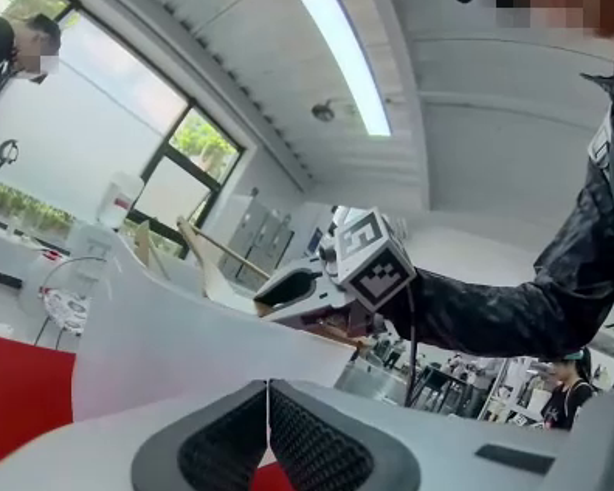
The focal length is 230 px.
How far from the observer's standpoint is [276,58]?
188.8 cm

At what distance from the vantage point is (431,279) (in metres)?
0.300

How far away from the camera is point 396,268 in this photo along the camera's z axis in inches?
9.47

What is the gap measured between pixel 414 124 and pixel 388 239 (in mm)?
2045

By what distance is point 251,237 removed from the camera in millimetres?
2703

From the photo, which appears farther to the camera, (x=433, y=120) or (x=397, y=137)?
(x=397, y=137)

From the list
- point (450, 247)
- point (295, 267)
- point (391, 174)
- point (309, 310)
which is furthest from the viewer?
point (450, 247)

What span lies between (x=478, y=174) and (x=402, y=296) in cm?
264.5

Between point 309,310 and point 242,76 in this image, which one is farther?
point 242,76

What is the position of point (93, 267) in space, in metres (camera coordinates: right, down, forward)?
(-1.714, 0.155, 1.434)

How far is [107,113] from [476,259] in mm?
7990

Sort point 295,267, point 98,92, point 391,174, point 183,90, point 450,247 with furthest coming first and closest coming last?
point 450,247
point 391,174
point 183,90
point 98,92
point 295,267

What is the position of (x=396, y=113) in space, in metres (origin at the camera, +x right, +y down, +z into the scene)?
(0.853, -1.226, 2.037)

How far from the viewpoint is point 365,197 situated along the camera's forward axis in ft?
10.842

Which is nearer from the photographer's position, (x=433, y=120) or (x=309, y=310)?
(x=309, y=310)

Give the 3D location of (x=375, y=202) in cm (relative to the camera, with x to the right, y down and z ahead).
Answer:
(94.8, -59.6, 320.8)

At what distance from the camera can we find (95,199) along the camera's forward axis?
74.11 inches

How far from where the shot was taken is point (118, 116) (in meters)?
1.854

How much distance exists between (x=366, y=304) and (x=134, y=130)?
115.78 inches

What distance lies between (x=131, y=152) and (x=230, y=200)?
1.278 meters

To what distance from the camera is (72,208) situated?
170.4 cm

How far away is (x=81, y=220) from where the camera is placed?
1.803 metres

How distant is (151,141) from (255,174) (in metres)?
1.369
